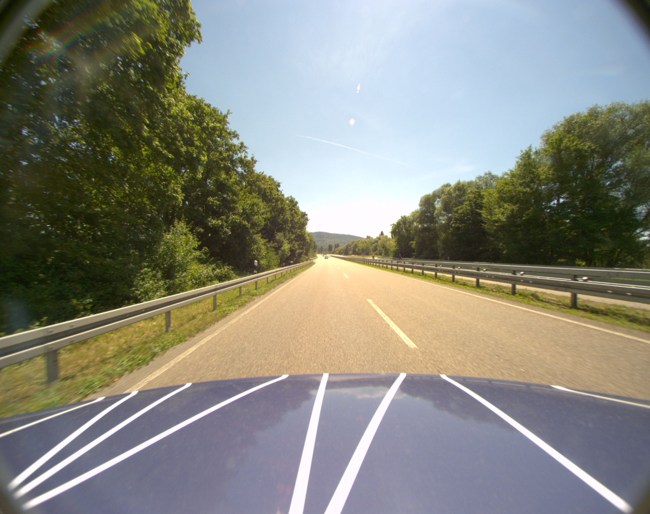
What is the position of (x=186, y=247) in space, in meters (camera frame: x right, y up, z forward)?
(-5.81, 0.52, 9.48)

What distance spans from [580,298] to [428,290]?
506 centimetres

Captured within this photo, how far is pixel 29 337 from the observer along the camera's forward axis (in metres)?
4.49

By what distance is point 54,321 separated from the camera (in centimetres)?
484

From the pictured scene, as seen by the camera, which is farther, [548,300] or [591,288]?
[548,300]

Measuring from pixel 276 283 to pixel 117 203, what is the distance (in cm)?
772

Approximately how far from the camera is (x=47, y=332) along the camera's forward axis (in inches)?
186

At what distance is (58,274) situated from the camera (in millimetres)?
5654

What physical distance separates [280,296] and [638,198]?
30.9 metres

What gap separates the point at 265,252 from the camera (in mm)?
22001

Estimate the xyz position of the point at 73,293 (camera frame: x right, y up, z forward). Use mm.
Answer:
(-5752, -775, 5193)

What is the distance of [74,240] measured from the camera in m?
8.86

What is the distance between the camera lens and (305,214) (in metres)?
37.0

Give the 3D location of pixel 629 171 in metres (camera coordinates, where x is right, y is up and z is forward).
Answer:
(30.42, 8.83, 22.93)

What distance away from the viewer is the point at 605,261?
844 inches

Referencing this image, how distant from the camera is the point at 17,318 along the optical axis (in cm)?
443

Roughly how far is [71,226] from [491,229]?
3835 cm

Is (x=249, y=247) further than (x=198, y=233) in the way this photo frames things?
Yes

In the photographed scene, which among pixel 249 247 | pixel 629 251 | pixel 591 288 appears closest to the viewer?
pixel 591 288

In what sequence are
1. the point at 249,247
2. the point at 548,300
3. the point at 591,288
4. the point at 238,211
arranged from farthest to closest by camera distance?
1. the point at 249,247
2. the point at 238,211
3. the point at 548,300
4. the point at 591,288

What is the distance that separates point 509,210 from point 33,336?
35326 millimetres

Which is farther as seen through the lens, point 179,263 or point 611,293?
point 179,263

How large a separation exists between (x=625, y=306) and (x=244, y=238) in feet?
51.4
